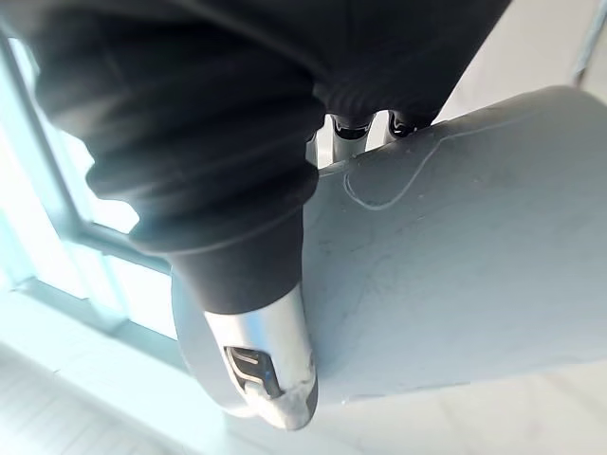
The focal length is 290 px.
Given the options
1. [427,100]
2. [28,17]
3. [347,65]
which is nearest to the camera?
[28,17]

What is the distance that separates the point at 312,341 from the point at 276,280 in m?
0.032

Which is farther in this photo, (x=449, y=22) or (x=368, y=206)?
(x=368, y=206)

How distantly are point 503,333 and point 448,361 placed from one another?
0.016 metres

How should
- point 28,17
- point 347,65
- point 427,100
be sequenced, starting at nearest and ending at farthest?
point 28,17 < point 347,65 < point 427,100

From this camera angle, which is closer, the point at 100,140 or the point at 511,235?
the point at 100,140

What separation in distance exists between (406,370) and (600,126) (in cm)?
8.4

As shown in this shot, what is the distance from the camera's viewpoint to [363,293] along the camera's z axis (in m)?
0.084

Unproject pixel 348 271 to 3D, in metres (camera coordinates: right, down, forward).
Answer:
(0.015, 0.010, 0.085)

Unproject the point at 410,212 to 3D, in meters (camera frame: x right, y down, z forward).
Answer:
(0.032, -0.007, 0.081)

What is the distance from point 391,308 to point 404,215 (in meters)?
0.027

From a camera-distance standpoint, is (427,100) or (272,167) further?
(427,100)

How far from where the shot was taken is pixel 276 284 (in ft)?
0.218

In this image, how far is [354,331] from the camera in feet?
0.280

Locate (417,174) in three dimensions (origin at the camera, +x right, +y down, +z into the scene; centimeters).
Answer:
(3.5, -1.8, 8.3)

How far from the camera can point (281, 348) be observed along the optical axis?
0.072m

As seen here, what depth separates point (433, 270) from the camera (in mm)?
78

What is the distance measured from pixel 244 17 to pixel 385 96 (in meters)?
0.051

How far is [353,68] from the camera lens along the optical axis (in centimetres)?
6.4

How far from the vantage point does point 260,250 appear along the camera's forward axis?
0.197 feet

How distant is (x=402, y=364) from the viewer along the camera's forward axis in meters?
0.083

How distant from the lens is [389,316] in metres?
0.083

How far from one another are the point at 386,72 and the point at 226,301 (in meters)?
0.067
